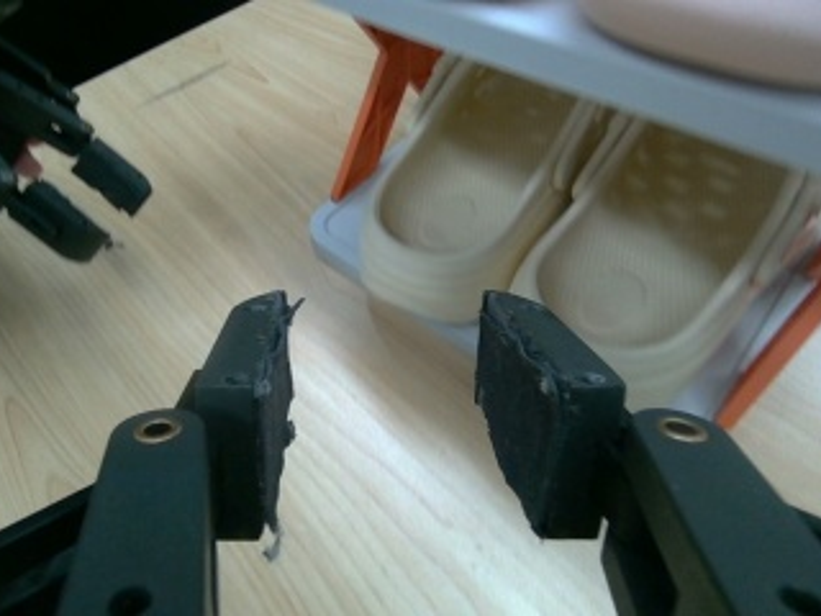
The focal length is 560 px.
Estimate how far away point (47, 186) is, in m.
0.249
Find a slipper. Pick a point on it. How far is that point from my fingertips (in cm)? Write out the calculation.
Where the fingertips would meet: pixel (384, 340), depth ≈ 11.2 cm
Slipper: pixel (686, 224), depth ≈ 24.9 cm
Forward = object depth - fingertip depth = 24.9 - 11.2 = 13.7 cm
Right of the fingertips ≈ 14.7 cm
Down from the fingertips ≈ -4.4 cm
Total distance = √(forward² + right² + down²) = √(13.7² + 14.7² + (-4.4)²) = 20.6 cm
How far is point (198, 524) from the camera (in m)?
0.055
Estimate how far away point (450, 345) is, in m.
0.296
